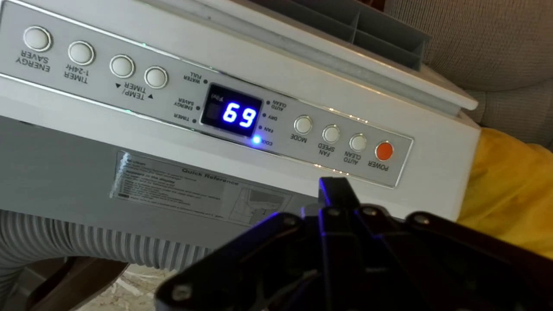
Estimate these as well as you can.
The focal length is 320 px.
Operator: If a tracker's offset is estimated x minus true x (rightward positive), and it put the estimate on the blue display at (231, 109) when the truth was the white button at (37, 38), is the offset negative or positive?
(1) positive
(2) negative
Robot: 1
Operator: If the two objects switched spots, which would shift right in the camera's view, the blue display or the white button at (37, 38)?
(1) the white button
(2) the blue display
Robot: 1
